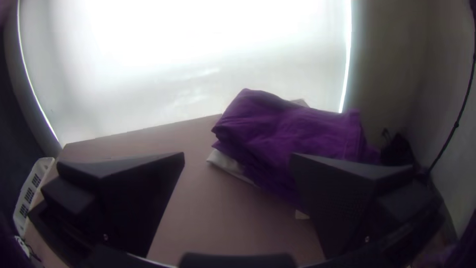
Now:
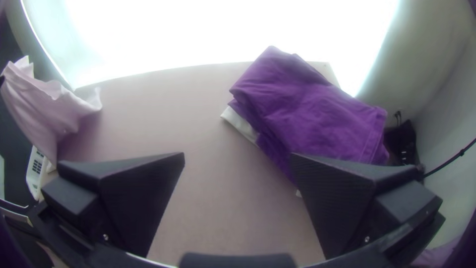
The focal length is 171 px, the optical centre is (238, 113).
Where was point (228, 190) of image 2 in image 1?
[223, 226]
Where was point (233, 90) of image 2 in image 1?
[214, 128]
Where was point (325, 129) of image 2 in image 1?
[304, 140]
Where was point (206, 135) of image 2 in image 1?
[194, 179]
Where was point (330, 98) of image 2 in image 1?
[304, 116]
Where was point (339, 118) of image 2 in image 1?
[316, 128]
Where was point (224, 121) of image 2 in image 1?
[211, 165]
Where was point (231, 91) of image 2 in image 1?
[213, 129]
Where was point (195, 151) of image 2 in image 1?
[184, 194]
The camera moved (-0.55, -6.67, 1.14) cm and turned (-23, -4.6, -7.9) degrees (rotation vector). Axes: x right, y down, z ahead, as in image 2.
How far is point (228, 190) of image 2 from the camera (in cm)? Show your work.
Match in image 1: (223, 226)
Lens distortion: too large to triangulate
Estimated depth ≈ 30.9 cm
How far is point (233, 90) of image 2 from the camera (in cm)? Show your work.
Match in image 1: (214, 128)
Lens distortion: small
Without the rotation = (214, 128) rotated by (23, 4.6, 7.9) degrees = (230, 55)
Parallax in y = 55 - 90 = -35 px
Pixels from centre = 55 - 113 = -58 px
Depth = (focal length × move down - pixels from centre × move ahead) / parallax = (171 × (-6.67) - (-58) × 1.14) / (-35) = (-1140.57 - (-66.12)) / (-35) = -1074.45 / (-35) = 30.7 cm
